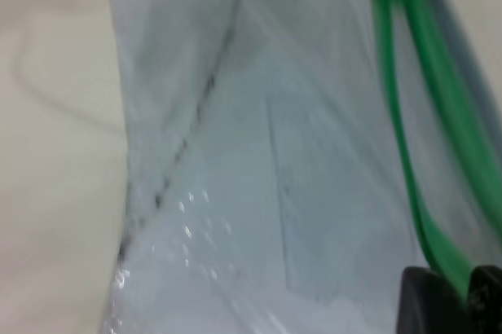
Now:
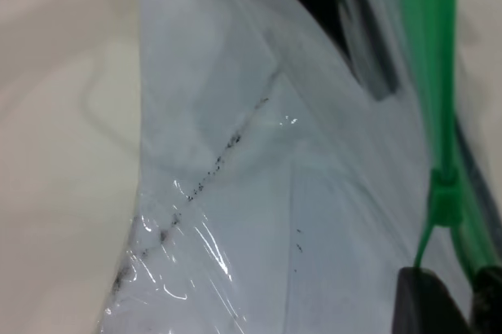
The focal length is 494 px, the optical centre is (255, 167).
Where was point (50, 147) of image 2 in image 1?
out of view
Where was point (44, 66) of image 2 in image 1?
out of view
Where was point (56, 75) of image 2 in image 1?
out of view
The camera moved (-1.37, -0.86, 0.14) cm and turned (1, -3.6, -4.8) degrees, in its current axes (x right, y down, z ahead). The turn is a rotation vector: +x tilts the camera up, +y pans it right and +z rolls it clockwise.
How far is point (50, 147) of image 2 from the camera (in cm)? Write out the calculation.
Same point in image 1: out of view, so can't triangulate
Depth ≈ 33.3 cm
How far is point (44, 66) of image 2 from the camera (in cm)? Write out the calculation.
Same point in image 1: out of view, so can't triangulate
Depth ≈ 35.1 cm
